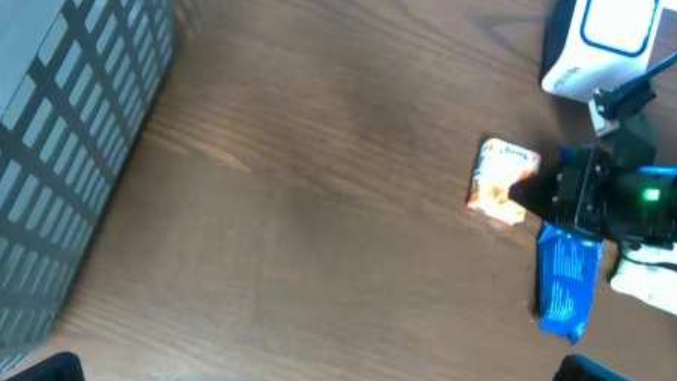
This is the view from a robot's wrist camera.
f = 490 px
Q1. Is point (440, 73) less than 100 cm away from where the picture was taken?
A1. Yes.

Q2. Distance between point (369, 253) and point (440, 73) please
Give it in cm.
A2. 22 cm.

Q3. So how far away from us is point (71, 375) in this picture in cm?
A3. 9 cm.

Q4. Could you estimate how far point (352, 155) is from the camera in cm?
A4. 50 cm.

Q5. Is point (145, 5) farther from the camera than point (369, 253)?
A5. No.

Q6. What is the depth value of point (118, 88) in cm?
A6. 34 cm.

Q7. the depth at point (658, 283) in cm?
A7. 49 cm.

